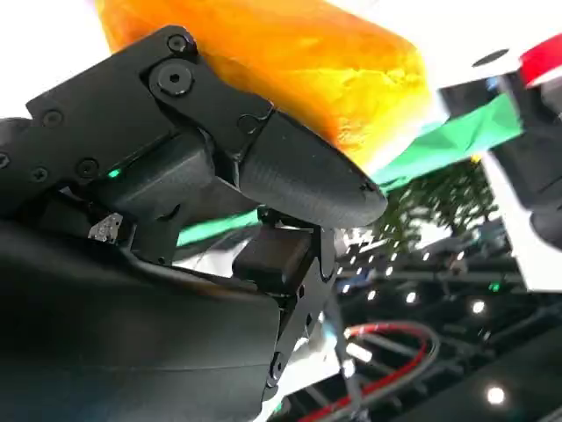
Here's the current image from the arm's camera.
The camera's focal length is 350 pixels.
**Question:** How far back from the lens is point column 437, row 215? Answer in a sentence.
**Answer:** Point column 437, row 215 is at a depth of 4.26 metres.

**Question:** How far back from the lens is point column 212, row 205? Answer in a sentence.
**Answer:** Point column 212, row 205 is at a depth of 0.74 metres.

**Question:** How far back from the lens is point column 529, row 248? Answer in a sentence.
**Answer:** Point column 529, row 248 is at a depth of 2.24 metres.

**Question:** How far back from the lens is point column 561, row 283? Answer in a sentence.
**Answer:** Point column 561, row 283 is at a depth of 2.13 metres.

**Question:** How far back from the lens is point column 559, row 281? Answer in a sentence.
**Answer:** Point column 559, row 281 is at a depth of 2.14 metres.

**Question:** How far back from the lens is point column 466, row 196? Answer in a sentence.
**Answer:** Point column 466, row 196 is at a depth of 4.01 metres.

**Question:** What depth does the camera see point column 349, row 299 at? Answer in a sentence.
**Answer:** By my estimate, point column 349, row 299 is 5.32 metres from the camera.

